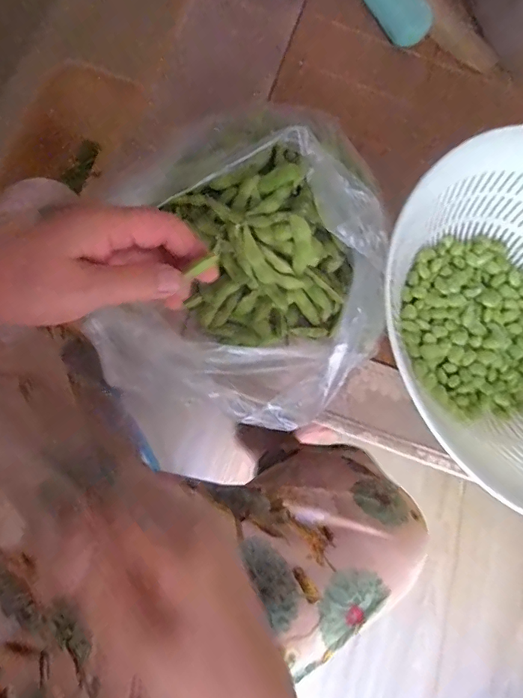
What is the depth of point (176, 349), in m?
0.31
